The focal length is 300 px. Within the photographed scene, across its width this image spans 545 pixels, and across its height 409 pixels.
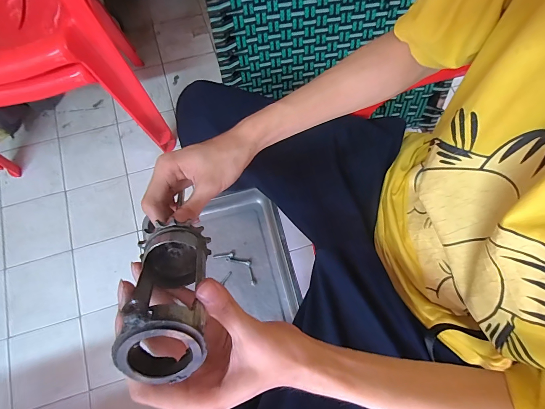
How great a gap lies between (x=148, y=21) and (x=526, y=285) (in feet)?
4.625

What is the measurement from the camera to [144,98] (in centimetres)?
84.5

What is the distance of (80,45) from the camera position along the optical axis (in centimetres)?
61.4

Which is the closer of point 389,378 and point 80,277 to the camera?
point 389,378

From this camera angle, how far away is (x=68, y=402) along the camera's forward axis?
2.715ft

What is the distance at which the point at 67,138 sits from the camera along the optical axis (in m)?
1.054

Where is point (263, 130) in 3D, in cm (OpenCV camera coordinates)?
(-0.9, -7.7, 31.3)

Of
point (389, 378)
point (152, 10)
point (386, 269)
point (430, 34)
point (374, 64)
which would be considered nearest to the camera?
point (389, 378)

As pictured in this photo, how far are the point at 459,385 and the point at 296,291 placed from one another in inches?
14.65

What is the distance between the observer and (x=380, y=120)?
1.572 feet

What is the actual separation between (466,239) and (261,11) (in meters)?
0.611

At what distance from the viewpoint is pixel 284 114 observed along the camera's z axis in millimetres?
318

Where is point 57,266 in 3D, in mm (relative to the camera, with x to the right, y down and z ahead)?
(-661, 192, 929)

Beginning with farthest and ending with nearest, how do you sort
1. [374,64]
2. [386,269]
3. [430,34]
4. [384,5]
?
[384,5] → [386,269] → [374,64] → [430,34]

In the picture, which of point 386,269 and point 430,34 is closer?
point 430,34

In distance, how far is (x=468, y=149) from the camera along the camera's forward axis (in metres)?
0.285

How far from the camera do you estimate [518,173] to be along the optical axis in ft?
0.851

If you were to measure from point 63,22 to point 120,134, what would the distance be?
509 mm

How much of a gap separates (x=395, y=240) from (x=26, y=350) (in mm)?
1056

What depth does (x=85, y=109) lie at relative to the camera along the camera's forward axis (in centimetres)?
109.6

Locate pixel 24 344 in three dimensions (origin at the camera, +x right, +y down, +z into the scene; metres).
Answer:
(-0.719, 0.407, 0.875)

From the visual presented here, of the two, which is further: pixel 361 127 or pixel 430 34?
pixel 361 127

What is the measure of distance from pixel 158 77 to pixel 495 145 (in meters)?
1.128
